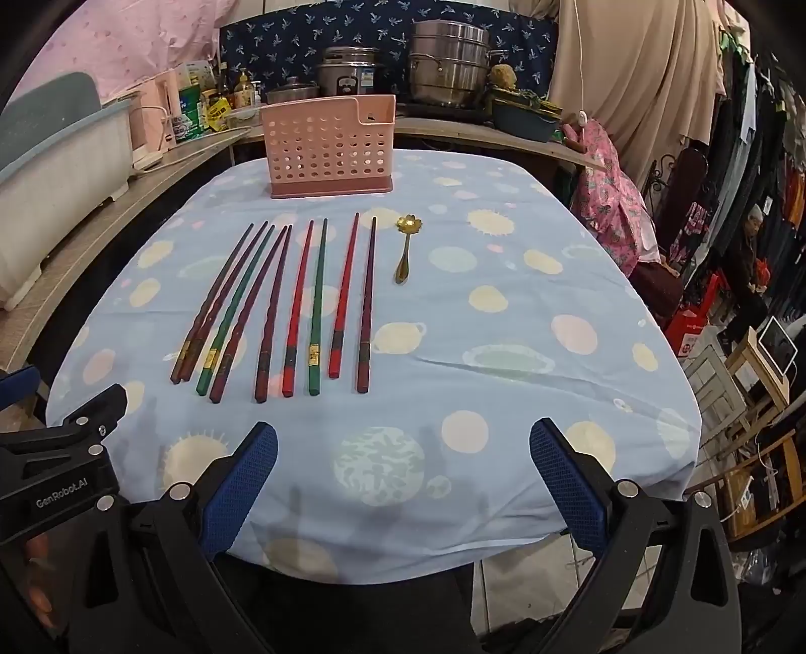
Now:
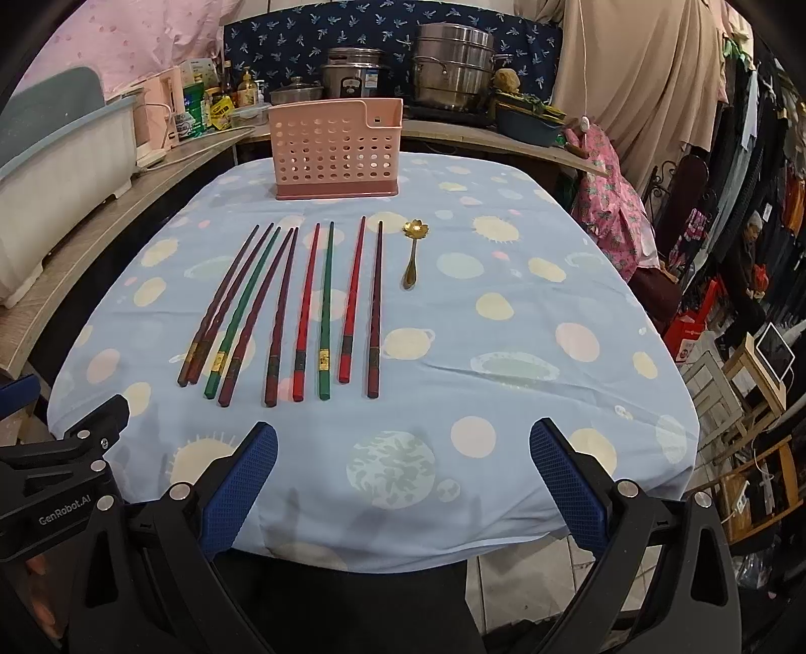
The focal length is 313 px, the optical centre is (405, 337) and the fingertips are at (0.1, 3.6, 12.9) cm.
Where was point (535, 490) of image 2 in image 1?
[529, 486]
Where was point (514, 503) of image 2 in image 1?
[508, 500]
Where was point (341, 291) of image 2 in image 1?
[333, 287]
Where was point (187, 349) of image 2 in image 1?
[180, 347]
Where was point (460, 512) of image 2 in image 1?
[454, 510]
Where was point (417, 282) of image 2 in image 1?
[409, 276]
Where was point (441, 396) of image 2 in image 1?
[432, 390]
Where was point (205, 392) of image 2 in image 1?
[197, 389]
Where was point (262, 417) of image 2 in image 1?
[258, 416]
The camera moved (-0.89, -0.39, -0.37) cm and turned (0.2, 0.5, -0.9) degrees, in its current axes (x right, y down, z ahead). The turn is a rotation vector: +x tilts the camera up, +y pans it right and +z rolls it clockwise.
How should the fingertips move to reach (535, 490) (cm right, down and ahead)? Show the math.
Match in image 1: (529, 486)
Lens distortion: too large to triangulate
Estimated depth: about 16.6 cm
Right of the camera: about 8.1 cm
Down from the camera: about 9.5 cm
From the fingertips = (right, down, depth) - fingertips = (8.1, 9.5, 16.6) - (0.1, 3.6, 12.9) = (8.0, 5.9, 3.7) cm
Between the fingers? no
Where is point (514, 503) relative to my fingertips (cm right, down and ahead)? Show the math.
Match in image 1: (508, 500)
Lens distortion: too large to triangulate
Estimated depth: about 16.2 cm
Right of the camera: about 6.6 cm
Down from the camera: about 10.1 cm
From the fingertips = (right, down, depth) - fingertips = (6.6, 10.1, 16.2) - (0.1, 3.6, 12.9) = (6.5, 6.5, 3.3) cm
Between the fingers? no
